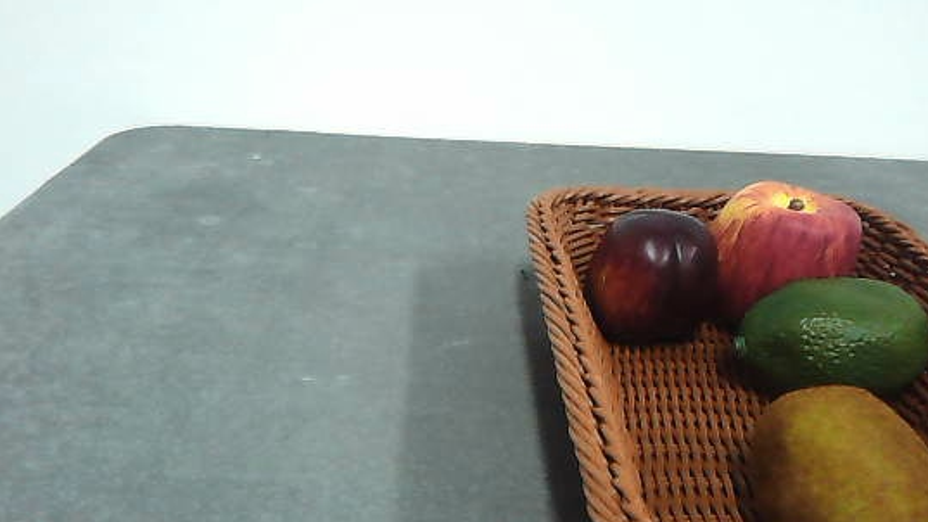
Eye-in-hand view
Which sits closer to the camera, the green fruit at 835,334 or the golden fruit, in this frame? The golden fruit is nearer.
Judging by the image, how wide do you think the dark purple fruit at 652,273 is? It measures about 6.1cm.
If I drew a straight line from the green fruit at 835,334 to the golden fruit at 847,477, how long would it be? They're about 9.9cm apart.
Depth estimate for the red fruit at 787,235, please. Roughly 36.5cm.
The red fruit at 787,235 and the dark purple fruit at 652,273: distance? That's roughly 6.4cm.
